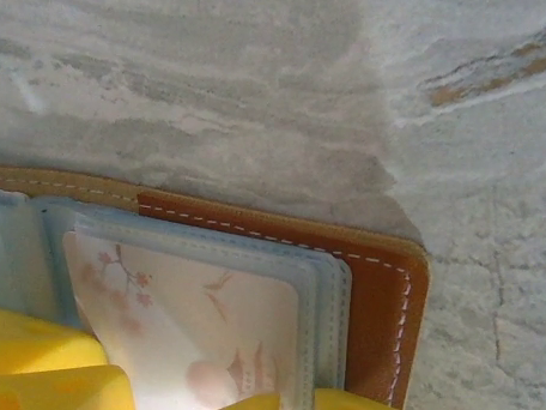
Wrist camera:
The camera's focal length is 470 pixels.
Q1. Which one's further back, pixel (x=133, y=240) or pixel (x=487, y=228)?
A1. pixel (x=133, y=240)

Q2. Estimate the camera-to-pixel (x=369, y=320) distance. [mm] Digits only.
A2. 81

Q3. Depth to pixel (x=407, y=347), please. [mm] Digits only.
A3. 81

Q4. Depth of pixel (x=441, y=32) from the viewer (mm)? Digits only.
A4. 63

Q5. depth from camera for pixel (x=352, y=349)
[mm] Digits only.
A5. 85

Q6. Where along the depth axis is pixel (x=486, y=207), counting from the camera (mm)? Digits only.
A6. 69

